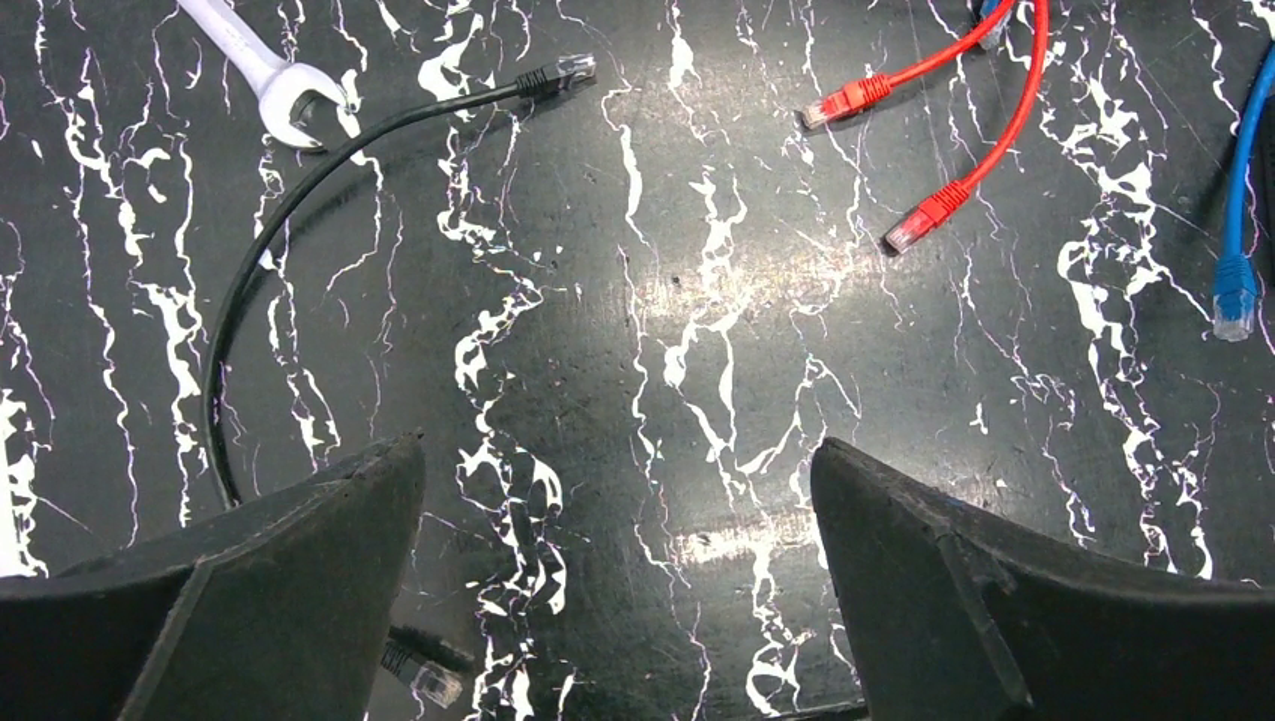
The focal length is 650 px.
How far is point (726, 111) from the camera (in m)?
0.34
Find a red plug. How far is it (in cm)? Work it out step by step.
Location: (865, 90)
Opposite edges: (801, 118), (889, 83)
Span in the image = sqrt((889 - 801)^2 + (118 - 83)^2) = 95 px
Physical span ≈ 4.5 cm
Depth = focal length * physical span / span in the image = 650 * 4.5 / 95 = 30.8 cm
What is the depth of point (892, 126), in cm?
34.1
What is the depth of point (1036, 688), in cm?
6.8
